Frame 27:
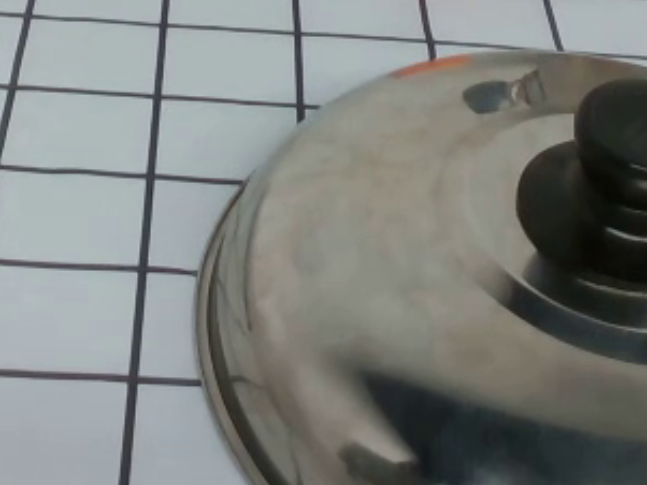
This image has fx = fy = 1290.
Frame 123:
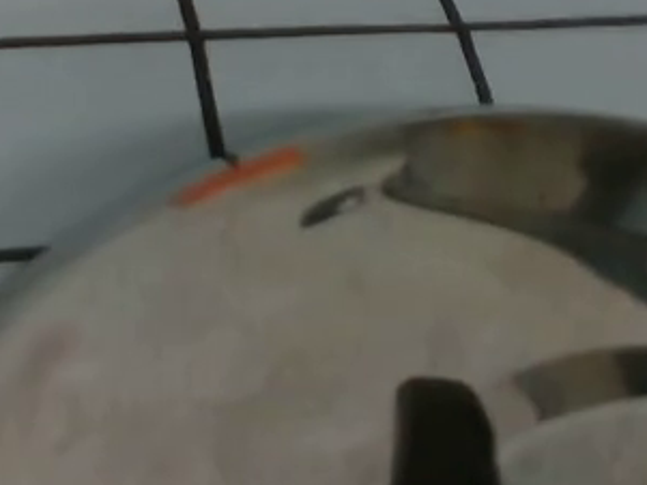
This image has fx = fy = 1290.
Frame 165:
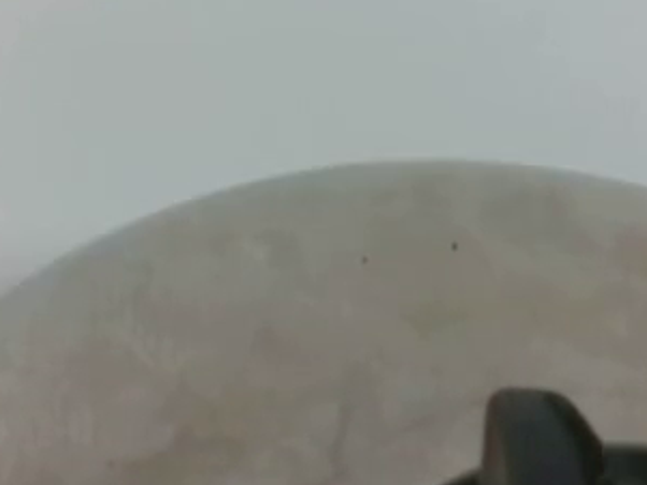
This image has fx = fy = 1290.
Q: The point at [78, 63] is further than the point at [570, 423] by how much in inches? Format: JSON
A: {"value_in": 10.1}
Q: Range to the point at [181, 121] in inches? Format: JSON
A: {"value_in": 15.0}
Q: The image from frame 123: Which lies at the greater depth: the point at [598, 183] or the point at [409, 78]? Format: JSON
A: {"value": "point at [409, 78]"}
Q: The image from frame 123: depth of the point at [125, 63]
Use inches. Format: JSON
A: {"value_in": 8.2}
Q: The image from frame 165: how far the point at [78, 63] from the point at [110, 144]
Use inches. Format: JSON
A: {"value_in": 1.2}
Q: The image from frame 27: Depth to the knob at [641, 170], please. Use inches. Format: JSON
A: {"value_in": 12.0}
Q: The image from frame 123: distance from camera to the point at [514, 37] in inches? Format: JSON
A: {"value_in": 9.1}
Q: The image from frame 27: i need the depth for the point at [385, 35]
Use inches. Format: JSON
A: {"value_in": 18.4}
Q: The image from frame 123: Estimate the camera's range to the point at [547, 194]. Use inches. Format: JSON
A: {"value_in": 7.3}
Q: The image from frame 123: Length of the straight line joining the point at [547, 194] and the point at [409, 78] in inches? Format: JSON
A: {"value_in": 1.7}
